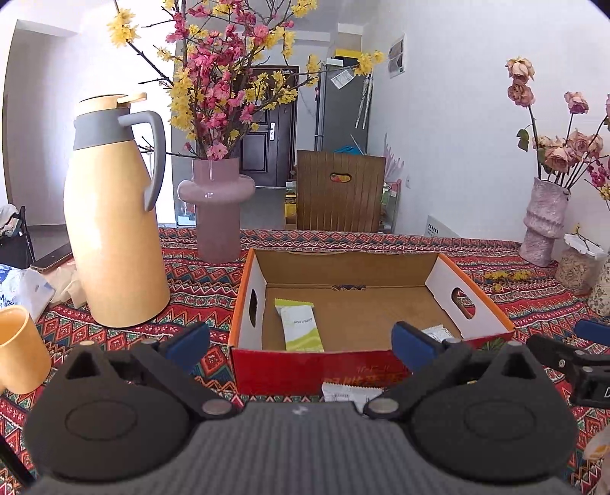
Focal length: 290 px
Ranking point <496, 165> and point <416, 138> by depth, the farther comes out as point <416, 138>.
Of point <505, 127> and point <309, 106>, the camera is closer to point <505, 127>.
Seen from the camera, point <238, 423> lies at a depth of 0.053 meters.
The estimated depth of point <216, 293> from the camera is 0.433 meters.
